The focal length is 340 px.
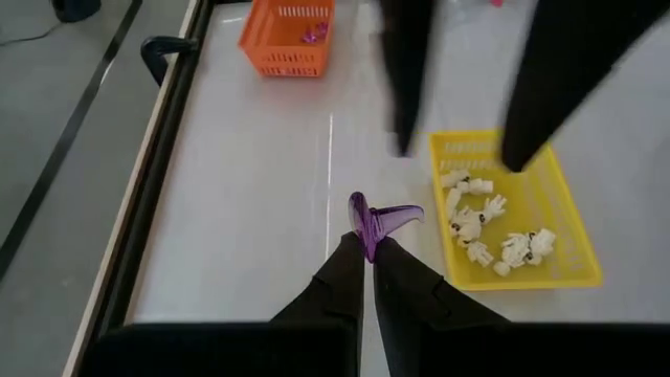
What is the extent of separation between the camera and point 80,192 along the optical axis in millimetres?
1430

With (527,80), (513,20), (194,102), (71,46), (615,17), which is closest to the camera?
(615,17)

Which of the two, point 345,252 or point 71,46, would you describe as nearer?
point 345,252

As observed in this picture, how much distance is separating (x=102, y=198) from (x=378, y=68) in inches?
55.71

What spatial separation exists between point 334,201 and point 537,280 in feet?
0.67

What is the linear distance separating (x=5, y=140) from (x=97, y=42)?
77.8cm

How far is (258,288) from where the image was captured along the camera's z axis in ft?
1.05

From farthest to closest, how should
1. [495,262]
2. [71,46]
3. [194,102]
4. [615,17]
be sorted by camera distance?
[71,46] → [194,102] → [495,262] → [615,17]

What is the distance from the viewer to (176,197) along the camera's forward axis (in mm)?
377

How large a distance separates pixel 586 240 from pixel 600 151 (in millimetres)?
163

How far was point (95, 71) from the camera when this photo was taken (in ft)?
6.14

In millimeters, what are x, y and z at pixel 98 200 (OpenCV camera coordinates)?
(-996, 35, 1400)

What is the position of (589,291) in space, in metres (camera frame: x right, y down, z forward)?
(0.226, 0.089, 0.302)

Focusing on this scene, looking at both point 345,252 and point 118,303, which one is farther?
point 118,303

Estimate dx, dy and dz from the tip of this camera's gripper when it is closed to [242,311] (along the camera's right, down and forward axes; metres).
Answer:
(-0.098, 0.091, 0.202)

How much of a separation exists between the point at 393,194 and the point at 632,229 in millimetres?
234

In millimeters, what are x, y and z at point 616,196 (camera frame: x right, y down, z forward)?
(286, 4, 345)

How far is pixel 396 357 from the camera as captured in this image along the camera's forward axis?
0.250 feet

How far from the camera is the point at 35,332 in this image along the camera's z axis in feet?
3.71

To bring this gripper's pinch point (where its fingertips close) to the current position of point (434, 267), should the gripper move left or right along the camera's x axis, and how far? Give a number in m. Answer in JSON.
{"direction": "right", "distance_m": 0.082}

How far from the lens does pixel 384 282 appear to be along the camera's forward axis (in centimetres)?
8.4

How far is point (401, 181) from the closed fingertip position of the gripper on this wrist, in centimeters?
26.8

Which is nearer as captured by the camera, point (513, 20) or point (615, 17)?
point (615, 17)

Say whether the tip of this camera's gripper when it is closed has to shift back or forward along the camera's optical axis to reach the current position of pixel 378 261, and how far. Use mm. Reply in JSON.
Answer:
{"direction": "back", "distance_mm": 20}

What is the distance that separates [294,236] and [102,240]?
4.230 feet

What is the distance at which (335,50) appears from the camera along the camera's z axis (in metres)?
0.49

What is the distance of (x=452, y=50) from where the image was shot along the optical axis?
0.47 m
